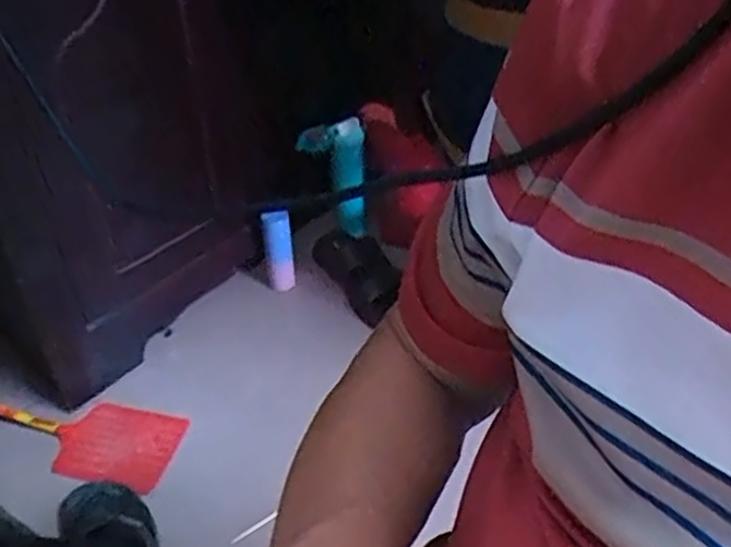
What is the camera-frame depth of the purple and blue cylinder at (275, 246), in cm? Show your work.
Opposite edges: (273, 211), (284, 291)
True span across the view: about 13.6 cm
Apparent span = sqrt((284 - 273)^2 + (291 - 211)^2) = 81 px
Focal length: about 760 px
Distance = focal length * true span / apparent span = 760 * 13.6 / 81 = 127.6 cm
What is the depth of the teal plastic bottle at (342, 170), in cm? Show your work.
Opposite edges: (325, 125), (362, 237)
True span across the view: about 21.0 cm
Apparent span = sqrt((362 - 325)^2 + (237 - 125)^2) = 118 px
Distance = focal length * true span / apparent span = 760 * 21.0 / 118 = 135.3 cm
